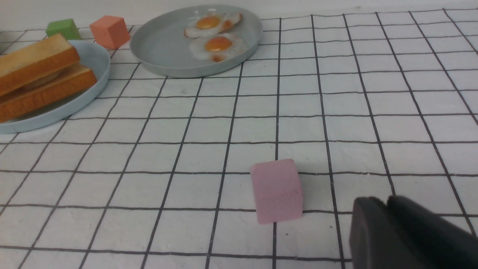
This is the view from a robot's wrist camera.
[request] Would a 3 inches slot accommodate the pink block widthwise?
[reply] Yes.
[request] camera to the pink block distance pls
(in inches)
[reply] Approx. 9.7 inches.
